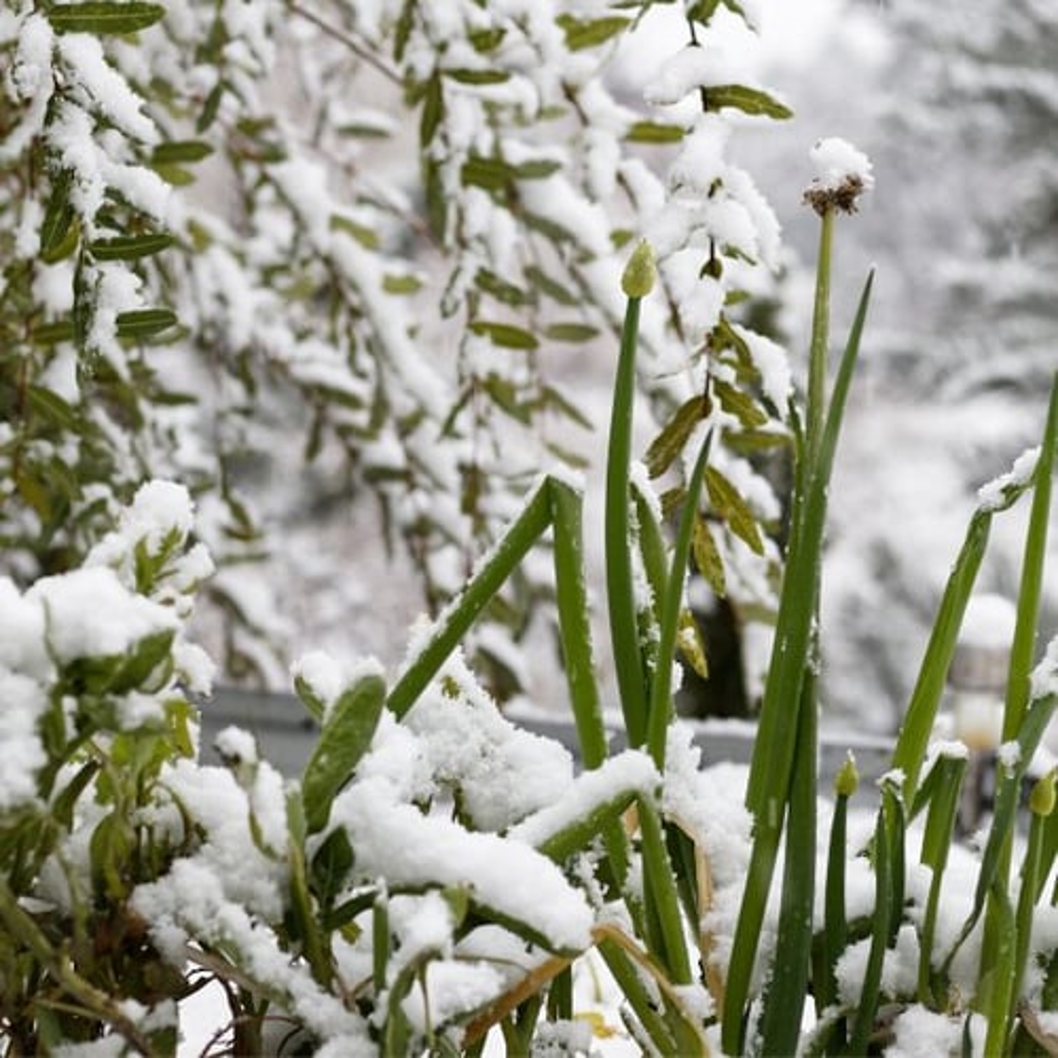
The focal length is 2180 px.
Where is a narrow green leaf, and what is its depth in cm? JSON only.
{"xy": [625, 538], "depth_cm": 89.0}
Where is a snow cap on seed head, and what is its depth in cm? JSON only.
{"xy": [838, 176], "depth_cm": 91.0}
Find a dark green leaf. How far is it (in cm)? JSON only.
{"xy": [341, 748], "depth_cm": 83.2}
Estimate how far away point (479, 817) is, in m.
0.961
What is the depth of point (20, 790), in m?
0.776
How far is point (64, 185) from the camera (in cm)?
117.9
